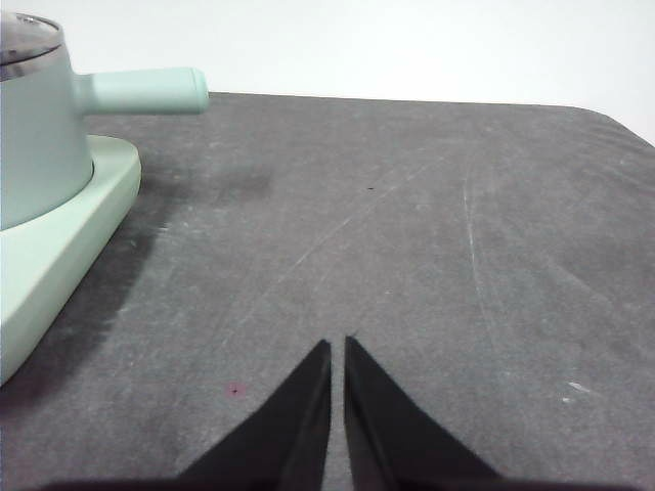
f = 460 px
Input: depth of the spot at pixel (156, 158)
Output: ~0.482 m
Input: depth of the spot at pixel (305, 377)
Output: ~0.098 m
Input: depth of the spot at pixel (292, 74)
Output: ~0.670 m
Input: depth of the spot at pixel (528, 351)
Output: ~0.286 m
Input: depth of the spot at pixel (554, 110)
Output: ~0.710 m
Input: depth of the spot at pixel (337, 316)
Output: ~0.301 m
